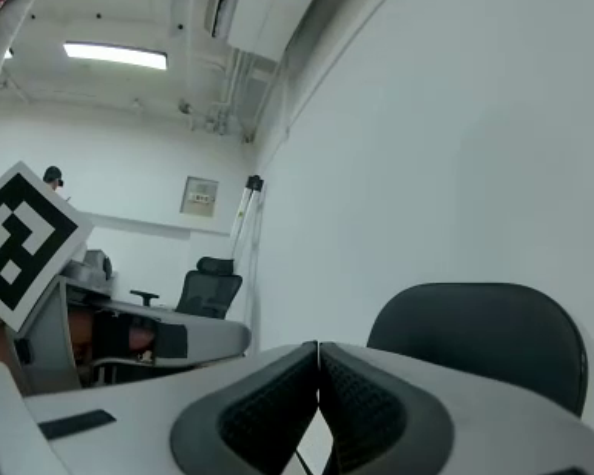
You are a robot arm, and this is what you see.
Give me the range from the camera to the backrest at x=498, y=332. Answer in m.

0.278

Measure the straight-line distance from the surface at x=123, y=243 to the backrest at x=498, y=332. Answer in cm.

364.5

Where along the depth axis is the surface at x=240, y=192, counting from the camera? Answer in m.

3.378

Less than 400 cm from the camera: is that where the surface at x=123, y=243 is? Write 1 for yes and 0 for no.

1

